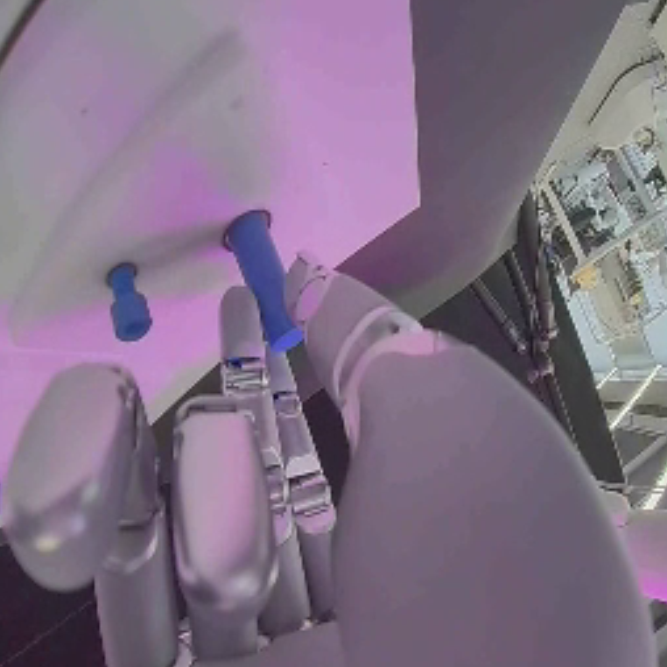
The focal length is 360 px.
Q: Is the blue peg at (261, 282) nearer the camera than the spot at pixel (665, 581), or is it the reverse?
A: Pretty sure it's the blue peg at (261, 282).
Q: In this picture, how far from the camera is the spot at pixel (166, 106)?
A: 84mm, roughly.
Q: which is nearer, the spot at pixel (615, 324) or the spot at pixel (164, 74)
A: The spot at pixel (164, 74), it seems.
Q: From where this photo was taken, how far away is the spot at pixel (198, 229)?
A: 128mm, roughly.
